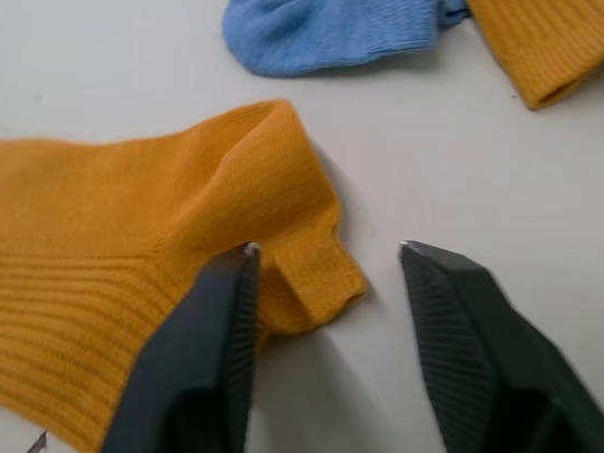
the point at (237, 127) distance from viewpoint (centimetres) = 12.0
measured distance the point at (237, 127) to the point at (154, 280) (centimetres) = 4.7
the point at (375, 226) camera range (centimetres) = 10.9
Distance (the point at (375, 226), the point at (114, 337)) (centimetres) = 6.7
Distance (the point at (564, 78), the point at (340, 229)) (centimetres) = 7.0
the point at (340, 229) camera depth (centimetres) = 11.1
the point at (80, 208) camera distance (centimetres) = 12.3
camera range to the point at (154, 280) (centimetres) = 10.4
